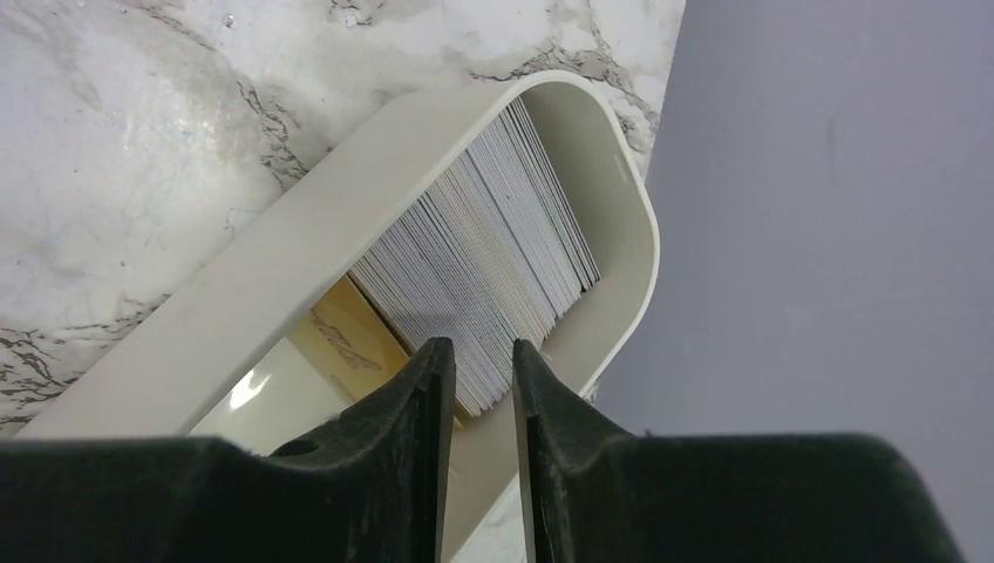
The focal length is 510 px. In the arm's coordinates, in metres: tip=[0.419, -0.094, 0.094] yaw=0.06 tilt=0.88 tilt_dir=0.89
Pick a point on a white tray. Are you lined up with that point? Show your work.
White tray: at (150, 389)
Going straight down, the gripper lands at: (436, 327)
Error right in the image ~ -0.079 m
Error up in the image ~ 0.002 m
Image right, in the arm's axes = (cos(yaw), sin(yaw)) = (cos(0.06), sin(0.06)) = (0.998, 0.060)
Image up, in the arm's axes = (-sin(yaw), cos(yaw)) = (-0.060, 0.998)
Move = error right * image right + error up * image up = -0.079 * (0.998, 0.060) + 0.002 * (-0.060, 0.998) = (-0.079, -0.003) m
New position = tip + move = (0.419, -0.094) + (-0.079, -0.003) = (0.340, -0.097) m
Length of the move = sqrt((-0.079)**2 + (-0.003)**2) = 0.079 m
Lined up (within 0.02 m)? 0.079 >= 0.02, so no
